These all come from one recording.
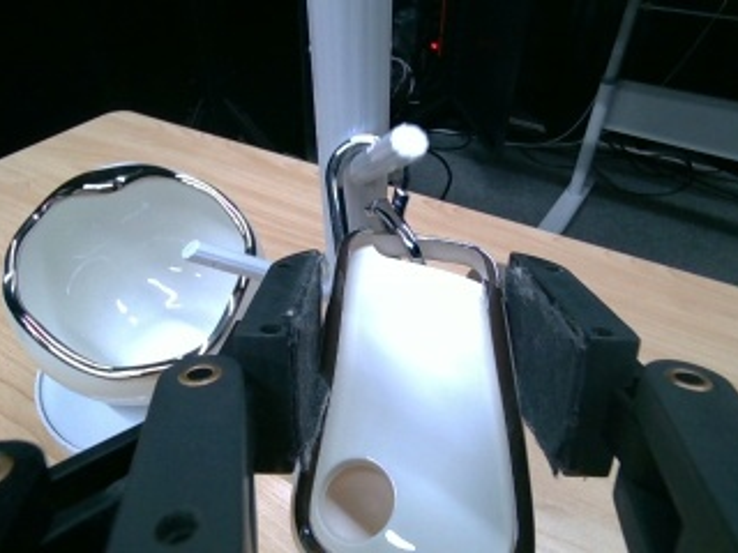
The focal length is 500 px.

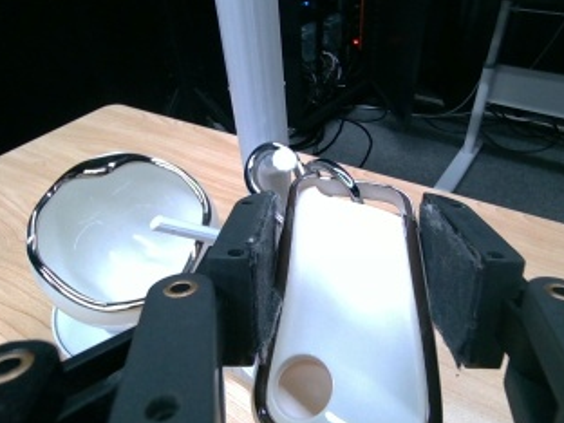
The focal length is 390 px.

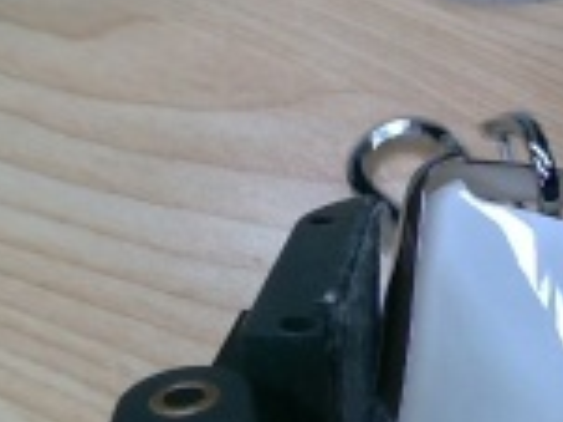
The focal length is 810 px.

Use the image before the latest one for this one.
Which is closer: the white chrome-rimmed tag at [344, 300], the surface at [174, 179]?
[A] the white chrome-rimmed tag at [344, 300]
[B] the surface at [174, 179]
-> A
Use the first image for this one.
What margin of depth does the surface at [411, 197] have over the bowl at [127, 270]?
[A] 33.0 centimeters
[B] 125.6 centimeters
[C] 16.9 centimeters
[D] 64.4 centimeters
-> C
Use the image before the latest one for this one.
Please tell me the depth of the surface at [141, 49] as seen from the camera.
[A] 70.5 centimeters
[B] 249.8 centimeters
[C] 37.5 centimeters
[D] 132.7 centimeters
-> D
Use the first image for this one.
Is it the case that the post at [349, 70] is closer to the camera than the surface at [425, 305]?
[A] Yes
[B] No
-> B
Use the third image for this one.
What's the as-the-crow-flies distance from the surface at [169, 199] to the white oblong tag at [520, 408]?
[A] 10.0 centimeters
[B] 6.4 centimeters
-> A
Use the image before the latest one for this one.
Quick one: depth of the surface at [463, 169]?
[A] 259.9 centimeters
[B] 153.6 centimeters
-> B
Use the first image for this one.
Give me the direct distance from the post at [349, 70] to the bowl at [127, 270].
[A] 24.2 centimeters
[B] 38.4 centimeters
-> A
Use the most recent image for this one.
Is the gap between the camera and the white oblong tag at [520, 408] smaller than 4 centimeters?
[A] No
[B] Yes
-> A
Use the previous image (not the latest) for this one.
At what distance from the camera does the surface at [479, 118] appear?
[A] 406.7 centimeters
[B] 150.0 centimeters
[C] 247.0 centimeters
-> B
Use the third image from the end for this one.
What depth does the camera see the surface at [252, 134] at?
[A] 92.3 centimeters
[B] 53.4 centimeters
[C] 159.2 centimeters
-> C
